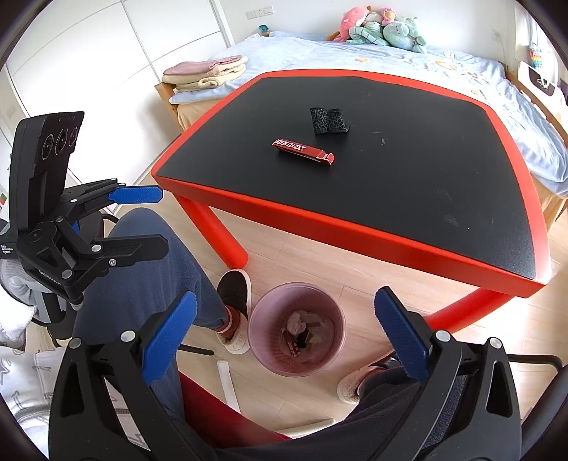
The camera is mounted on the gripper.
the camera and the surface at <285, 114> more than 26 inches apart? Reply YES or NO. NO
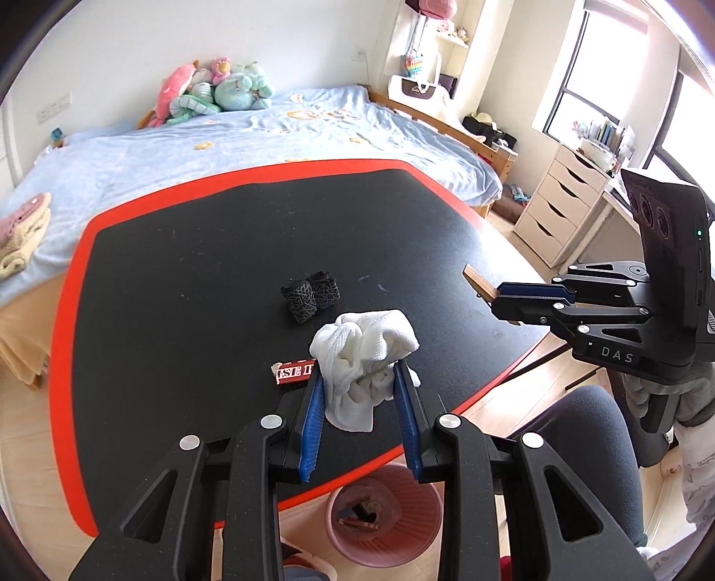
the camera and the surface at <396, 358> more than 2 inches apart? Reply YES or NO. YES
